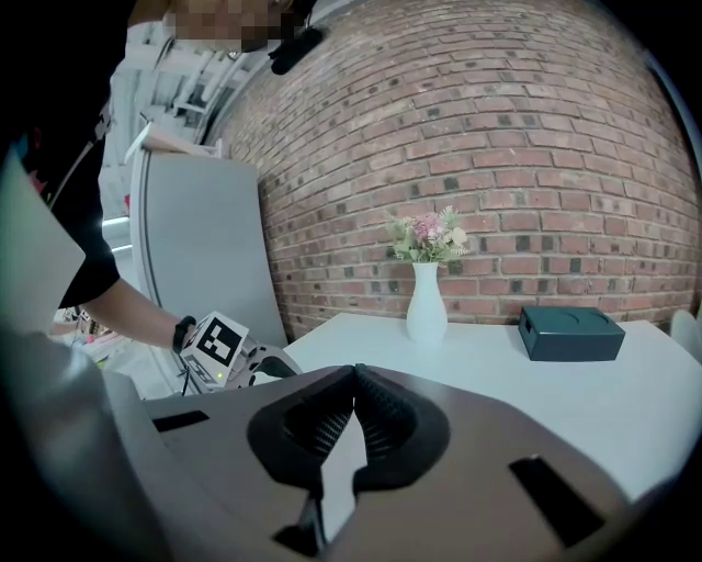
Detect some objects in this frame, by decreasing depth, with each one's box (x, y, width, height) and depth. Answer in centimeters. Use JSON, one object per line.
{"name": "white vase", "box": [407, 262, 41, 83], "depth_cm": 37.4}
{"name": "flower bouquet", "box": [389, 206, 78, 60], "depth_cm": 30.2}

